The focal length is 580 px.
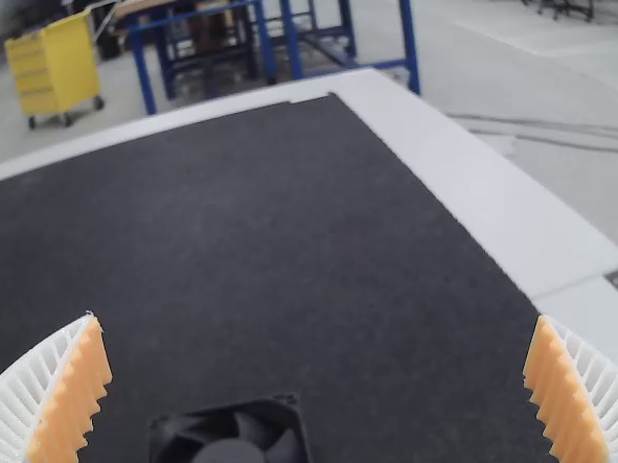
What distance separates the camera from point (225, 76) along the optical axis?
382.7cm

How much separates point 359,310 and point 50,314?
11.69 inches

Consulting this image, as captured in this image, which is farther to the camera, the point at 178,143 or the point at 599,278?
the point at 178,143

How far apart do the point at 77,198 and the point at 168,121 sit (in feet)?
1.06

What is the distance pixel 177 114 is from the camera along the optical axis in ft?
3.53

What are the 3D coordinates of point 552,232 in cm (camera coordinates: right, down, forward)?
(23.6, 0.0, 51.4)

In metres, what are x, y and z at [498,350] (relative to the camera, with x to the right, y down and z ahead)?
(0.131, 0.082, 0.374)

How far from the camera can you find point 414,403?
1.136 feet

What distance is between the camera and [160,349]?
0.43 metres

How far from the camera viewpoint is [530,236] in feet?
1.68

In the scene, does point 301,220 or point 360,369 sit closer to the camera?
point 360,369

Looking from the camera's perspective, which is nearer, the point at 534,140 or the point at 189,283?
the point at 189,283

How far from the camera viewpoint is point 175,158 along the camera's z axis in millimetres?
834

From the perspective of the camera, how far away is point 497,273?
0.45 meters

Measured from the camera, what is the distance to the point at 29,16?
5609mm

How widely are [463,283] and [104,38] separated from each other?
248.88 inches

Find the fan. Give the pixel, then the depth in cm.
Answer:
[231, 444], 30.3 cm

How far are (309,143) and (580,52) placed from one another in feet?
12.62
